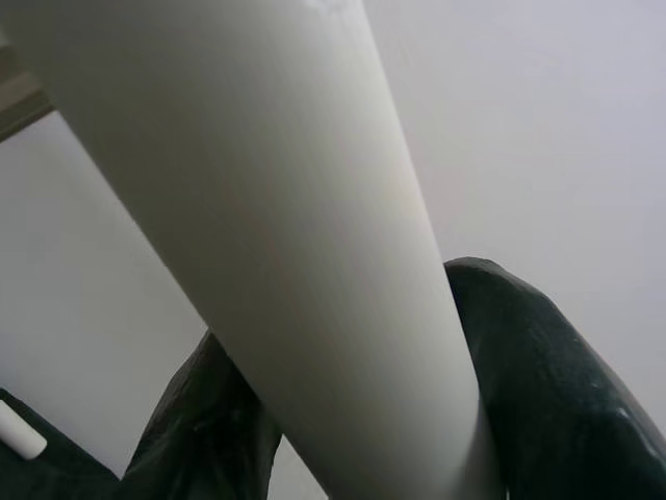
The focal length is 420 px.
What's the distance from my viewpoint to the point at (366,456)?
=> 60 millimetres
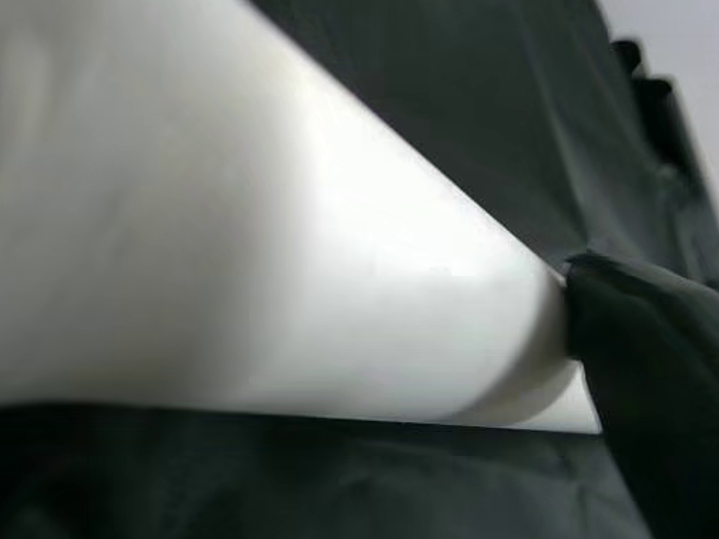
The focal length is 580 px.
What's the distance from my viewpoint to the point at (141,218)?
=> 63 millimetres
